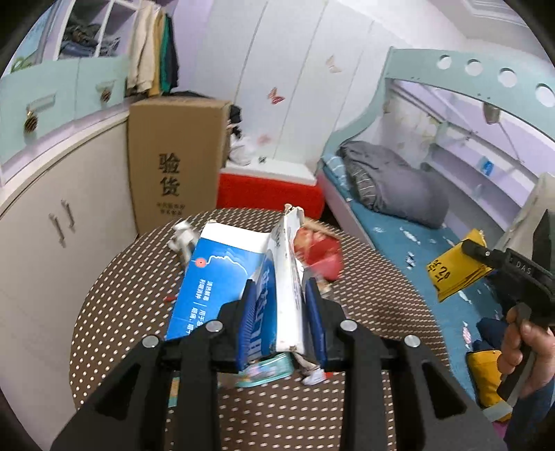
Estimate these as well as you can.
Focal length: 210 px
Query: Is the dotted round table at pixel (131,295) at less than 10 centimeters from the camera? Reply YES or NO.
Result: NO
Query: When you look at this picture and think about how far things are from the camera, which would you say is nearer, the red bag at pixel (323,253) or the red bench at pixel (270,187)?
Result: red bag
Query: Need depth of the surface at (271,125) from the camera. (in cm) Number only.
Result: 146
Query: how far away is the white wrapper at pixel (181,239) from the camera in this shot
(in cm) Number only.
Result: 27
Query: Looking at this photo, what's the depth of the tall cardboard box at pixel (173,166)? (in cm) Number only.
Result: 84
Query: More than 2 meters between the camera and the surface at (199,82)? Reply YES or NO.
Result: NO
